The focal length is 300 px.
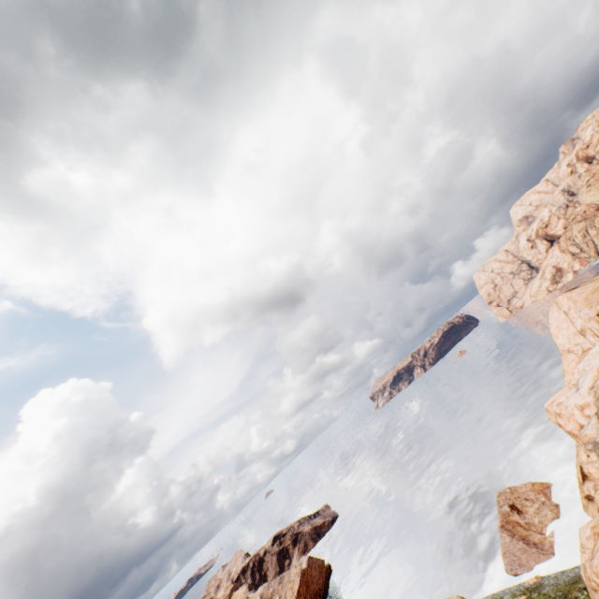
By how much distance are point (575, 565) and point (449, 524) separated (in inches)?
941

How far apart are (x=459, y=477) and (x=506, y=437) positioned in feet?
42.3

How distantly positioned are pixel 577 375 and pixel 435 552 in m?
43.8

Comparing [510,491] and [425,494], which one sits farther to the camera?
[425,494]

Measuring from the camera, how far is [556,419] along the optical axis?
18641 mm

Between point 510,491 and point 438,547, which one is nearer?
point 510,491

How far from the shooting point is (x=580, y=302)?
102 ft

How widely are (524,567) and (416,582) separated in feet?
63.0

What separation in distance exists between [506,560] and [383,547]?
33.0m

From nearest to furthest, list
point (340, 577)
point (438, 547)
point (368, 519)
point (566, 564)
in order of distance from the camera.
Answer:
point (566, 564)
point (438, 547)
point (340, 577)
point (368, 519)

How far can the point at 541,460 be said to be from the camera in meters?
48.5

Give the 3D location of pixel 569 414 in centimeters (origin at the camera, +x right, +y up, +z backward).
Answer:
(1526, -648, -1692)

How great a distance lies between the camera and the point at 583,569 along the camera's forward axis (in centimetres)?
2484

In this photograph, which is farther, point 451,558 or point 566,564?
point 451,558

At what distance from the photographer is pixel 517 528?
3925 centimetres

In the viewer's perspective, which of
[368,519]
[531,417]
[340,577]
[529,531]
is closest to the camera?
[529,531]

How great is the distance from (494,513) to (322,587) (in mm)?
40582

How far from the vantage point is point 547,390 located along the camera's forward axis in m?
65.1

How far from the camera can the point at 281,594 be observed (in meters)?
63.5

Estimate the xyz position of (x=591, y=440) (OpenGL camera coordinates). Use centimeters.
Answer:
(1398, -674, -1432)

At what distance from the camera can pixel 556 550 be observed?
113ft

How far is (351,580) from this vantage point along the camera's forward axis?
200 feet

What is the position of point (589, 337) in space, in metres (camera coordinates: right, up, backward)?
(32.28, -4.22, -33.38)
